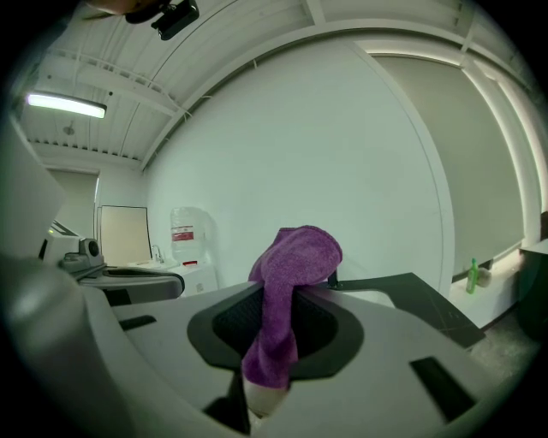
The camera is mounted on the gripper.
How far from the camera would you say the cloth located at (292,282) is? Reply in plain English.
The cloth located at (292,282) lies at roughly 8.4cm from the camera.
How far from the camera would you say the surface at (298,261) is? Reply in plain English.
The surface at (298,261) lies at roughly 8.9cm from the camera.
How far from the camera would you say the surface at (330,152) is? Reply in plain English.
The surface at (330,152) lies at roughly 67.6cm from the camera.
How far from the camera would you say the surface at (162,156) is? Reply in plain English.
The surface at (162,156) lies at roughly 176.1cm from the camera.
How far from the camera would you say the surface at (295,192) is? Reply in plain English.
The surface at (295,192) lies at roughly 76.5cm from the camera.
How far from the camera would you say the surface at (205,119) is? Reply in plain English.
The surface at (205,119) lies at roughly 120.7cm from the camera.
